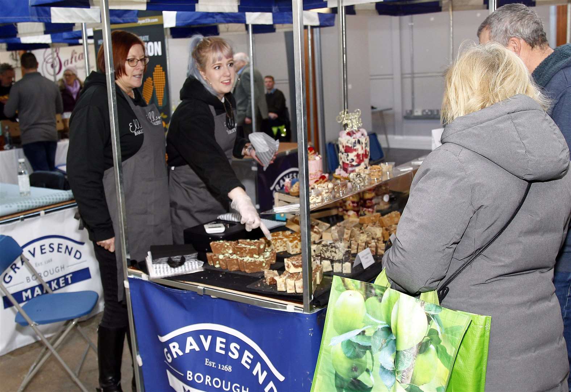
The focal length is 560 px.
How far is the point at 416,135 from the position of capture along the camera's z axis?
442 inches

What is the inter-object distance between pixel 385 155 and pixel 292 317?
28.3 feet

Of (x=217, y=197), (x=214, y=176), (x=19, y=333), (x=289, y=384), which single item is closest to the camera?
(x=289, y=384)

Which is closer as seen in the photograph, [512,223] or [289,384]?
[512,223]

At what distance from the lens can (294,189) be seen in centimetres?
284

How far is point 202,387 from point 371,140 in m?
4.60

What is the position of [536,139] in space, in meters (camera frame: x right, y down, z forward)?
(0.65, -0.15, 1.45)

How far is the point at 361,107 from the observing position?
34.7 feet

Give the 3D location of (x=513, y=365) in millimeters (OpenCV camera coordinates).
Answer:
(643, 477, 1581)

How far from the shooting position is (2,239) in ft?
10.2

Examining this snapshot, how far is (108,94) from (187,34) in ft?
14.4

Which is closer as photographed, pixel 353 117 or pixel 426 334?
pixel 426 334

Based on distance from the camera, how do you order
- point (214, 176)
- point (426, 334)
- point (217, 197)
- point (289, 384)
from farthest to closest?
point (217, 197) → point (214, 176) → point (289, 384) → point (426, 334)

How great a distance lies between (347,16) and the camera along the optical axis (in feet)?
32.5

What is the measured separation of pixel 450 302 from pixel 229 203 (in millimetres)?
1749

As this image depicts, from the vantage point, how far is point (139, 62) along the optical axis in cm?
271

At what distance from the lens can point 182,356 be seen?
2400mm

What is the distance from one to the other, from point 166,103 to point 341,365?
3569 mm

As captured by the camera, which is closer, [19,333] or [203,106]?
[203,106]

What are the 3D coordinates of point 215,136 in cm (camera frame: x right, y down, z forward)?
(-36, -31, 291)

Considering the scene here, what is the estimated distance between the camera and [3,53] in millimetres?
12508

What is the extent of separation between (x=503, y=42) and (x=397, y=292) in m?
1.26

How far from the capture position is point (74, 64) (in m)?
11.0
